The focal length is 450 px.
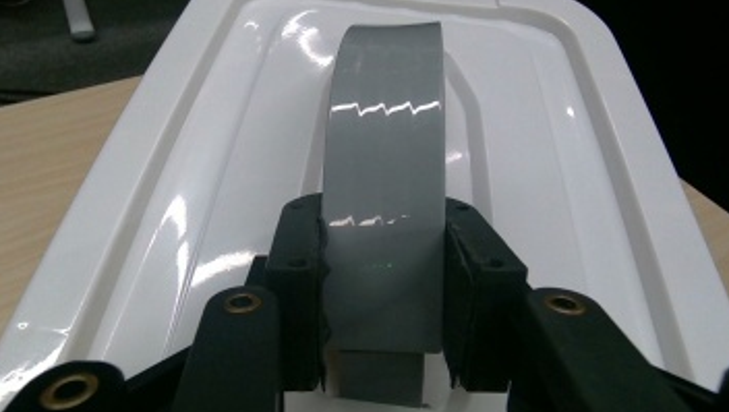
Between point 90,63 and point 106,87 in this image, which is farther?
point 90,63

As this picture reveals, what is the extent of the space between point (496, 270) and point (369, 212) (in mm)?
30

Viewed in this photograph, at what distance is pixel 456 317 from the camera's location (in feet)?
0.285

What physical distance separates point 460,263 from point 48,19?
1.866m

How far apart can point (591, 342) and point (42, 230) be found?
1.127ft

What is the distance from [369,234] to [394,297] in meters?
0.014

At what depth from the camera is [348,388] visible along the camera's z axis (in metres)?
0.106

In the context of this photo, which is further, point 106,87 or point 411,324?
point 106,87

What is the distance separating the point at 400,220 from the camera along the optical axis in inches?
3.79

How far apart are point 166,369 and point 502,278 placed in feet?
0.185

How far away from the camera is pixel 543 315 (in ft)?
0.235

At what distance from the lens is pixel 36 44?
1369 millimetres

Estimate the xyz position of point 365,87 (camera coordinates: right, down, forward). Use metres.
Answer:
(0.000, -0.032, 0.123)

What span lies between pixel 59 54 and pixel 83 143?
4.309ft

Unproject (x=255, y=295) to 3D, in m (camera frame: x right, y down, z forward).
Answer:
(-0.018, 0.015, 0.073)

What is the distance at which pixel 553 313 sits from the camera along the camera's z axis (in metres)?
0.072

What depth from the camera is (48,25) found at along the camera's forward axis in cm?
143.6

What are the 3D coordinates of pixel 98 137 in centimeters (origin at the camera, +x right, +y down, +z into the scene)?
(-22.1, -5.7, 35.9)

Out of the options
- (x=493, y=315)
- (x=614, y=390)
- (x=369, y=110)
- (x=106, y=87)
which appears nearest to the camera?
(x=614, y=390)

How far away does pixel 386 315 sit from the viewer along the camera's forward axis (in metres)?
0.096

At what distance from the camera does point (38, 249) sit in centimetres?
28.6

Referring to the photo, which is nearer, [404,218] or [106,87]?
[404,218]

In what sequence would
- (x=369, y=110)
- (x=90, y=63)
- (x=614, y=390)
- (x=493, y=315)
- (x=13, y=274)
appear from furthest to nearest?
(x=90, y=63) > (x=13, y=274) > (x=369, y=110) > (x=493, y=315) > (x=614, y=390)
